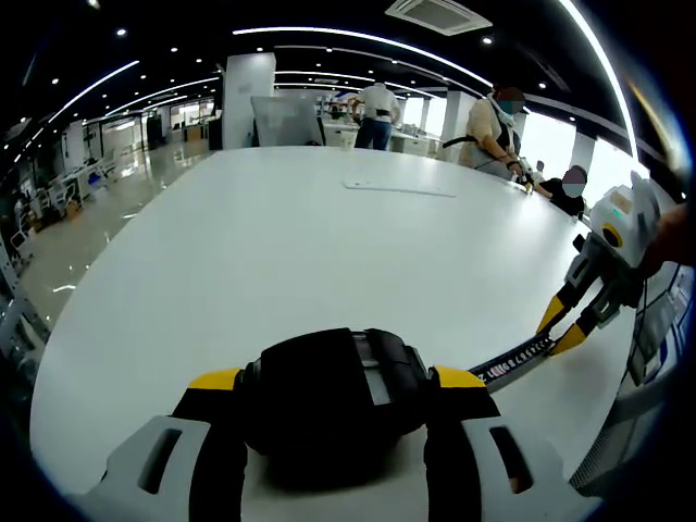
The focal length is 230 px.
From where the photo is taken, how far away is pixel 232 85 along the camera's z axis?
2643 mm

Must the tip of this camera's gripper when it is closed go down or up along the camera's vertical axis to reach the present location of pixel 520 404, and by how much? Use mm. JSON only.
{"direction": "down", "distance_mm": 63}

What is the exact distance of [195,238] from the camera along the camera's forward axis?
27.6 cm

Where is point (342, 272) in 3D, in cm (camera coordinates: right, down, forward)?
(-0.2, 0.6, 25.4)

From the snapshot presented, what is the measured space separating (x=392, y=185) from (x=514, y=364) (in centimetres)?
49.2

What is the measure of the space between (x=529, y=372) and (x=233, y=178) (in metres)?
0.66

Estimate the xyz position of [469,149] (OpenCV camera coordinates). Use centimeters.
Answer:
(83.2, -77.6, 122.5)

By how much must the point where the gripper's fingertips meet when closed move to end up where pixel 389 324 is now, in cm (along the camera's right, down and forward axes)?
(3.8, -0.6, 8.6)

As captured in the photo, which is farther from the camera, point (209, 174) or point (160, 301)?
point (209, 174)

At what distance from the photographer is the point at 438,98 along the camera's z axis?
472.9cm

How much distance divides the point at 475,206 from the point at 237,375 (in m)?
0.64

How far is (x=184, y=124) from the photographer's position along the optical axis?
3.80 m

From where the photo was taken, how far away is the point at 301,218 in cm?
34.9

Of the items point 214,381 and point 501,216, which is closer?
point 214,381

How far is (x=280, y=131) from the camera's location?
1.04 m

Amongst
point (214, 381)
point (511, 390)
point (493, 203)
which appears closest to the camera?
point (214, 381)

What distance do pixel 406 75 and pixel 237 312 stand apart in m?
6.73

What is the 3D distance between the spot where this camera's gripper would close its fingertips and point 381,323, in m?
0.09

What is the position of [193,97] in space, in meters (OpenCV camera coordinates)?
(-3.595, -4.038, 3.486)

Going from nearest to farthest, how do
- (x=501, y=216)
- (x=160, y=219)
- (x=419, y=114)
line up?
(x=160, y=219) → (x=501, y=216) → (x=419, y=114)

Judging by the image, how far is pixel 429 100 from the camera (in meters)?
4.97

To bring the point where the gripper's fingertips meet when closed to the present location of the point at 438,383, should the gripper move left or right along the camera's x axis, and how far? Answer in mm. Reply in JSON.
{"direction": "right", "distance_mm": 36}

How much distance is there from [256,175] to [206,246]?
0.34m

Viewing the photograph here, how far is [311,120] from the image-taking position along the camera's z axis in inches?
47.03

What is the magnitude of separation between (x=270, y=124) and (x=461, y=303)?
1185 mm

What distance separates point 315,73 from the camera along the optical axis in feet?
15.15

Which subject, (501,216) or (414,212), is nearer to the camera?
(414,212)
